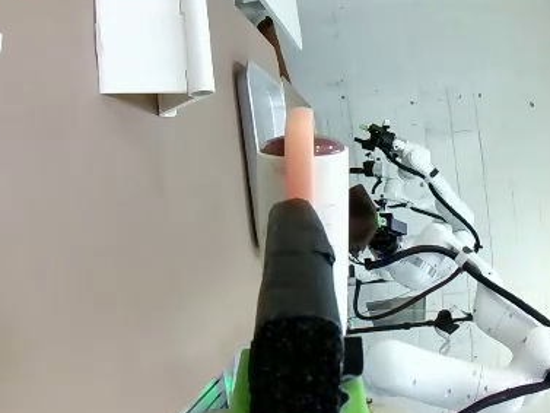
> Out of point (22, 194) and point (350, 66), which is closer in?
Point (22, 194).
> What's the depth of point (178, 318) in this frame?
0.58 m.
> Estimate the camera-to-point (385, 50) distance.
3.87 m.
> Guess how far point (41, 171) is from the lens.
0.36 m.
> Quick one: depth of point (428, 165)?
2.23 m.
